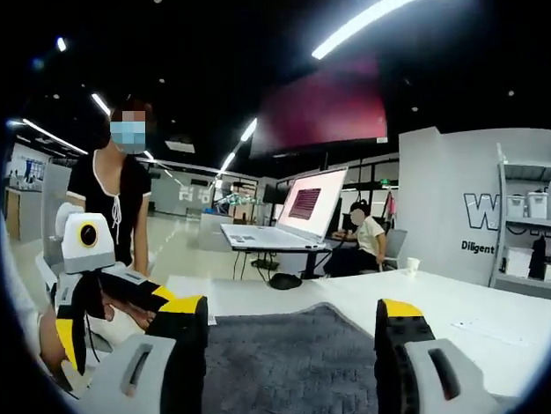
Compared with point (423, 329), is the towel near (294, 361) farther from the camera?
Yes
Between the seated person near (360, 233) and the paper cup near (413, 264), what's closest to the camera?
paper cup
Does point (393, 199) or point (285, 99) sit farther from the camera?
point (393, 199)
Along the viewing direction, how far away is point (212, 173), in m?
5.28
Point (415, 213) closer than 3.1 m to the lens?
Yes
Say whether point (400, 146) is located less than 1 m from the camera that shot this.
No
